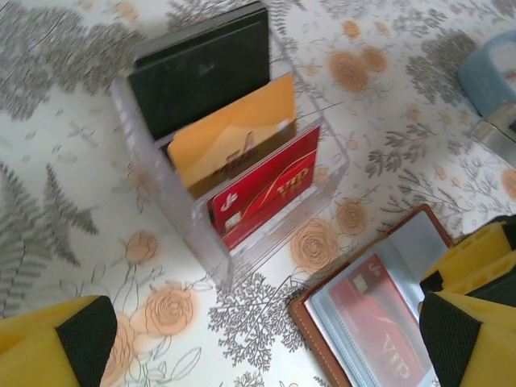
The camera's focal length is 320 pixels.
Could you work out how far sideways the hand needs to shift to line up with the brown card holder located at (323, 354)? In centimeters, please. right 4
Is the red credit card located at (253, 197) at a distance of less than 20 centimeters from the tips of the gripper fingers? yes
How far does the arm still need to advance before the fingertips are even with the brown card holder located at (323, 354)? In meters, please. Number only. 0.06
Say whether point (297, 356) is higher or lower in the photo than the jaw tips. lower
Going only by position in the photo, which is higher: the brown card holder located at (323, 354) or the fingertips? the fingertips
